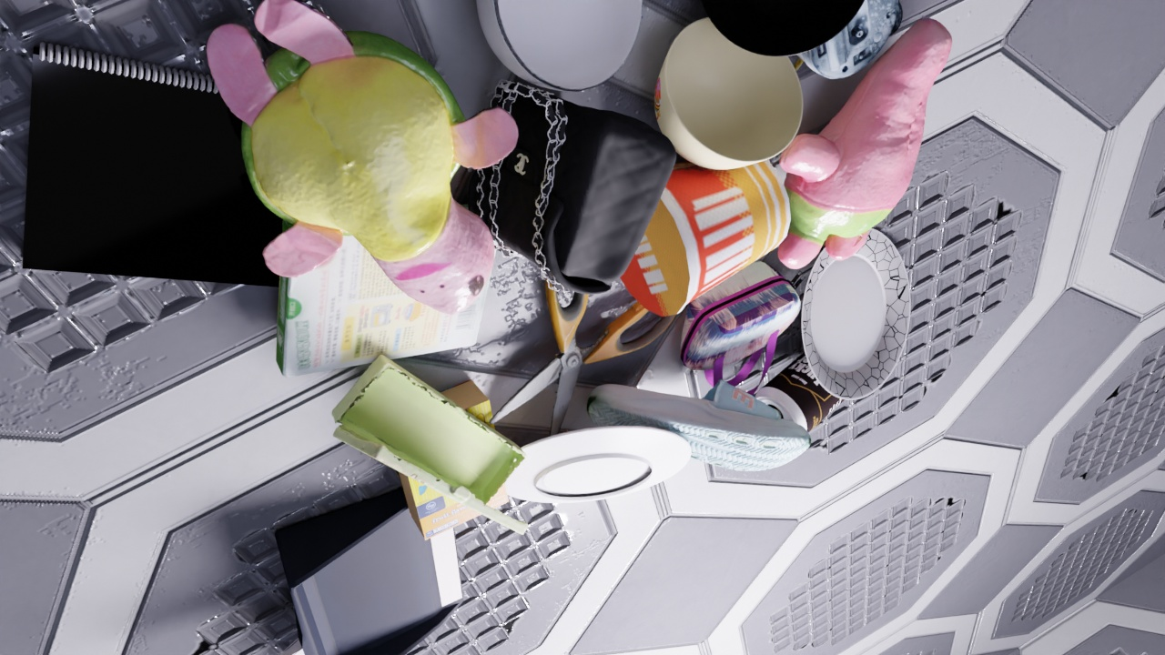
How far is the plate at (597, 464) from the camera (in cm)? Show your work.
Endpoints: (508, 476), (691, 453)
Real size ≈ 19.2 cm
Apparent size = sqrt((691 - 508)^2 + (476 - 453)^2) = 184 px
Focal length ≈ 840 px
Distance = focal length * real size / apparent size = 840 * 19.2 / 184 = 87.7 cm
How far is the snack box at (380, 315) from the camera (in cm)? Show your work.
Endpoints: (277, 317), (486, 282)
Real size ≈ 16.7 cm
Apparent size = sqrt((486 - 277)^2 + (317 - 282)^2) = 212 px
Distance = focal length * real size / apparent size = 840 * 16.7 / 212 = 66.2 cm
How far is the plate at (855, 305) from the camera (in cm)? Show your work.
Endpoints: (872, 230), (872, 393)
Real size ≈ 18.0 cm
Apparent size = 393 - 230 = 163 px
Distance = focal length * real size / apparent size = 840 * 18.0 / 163 = 92.8 cm
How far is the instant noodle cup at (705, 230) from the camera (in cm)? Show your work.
Endpoints: (620, 278), (782, 172)
Real size ≈ 16.6 cm
Apparent size = sqrt((782 - 620)^2 + (278 - 172)^2) = 194 px
Distance = focal length * real size / apparent size = 840 * 16.6 / 194 = 71.9 cm
